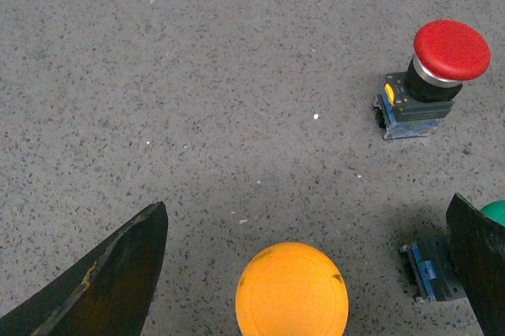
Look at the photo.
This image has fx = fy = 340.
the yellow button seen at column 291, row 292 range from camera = 0.110 m
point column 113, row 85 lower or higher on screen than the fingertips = Higher
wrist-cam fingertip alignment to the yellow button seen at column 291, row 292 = Left 0.003 m, then down 0.032 m
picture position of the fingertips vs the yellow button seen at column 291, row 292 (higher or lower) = Higher
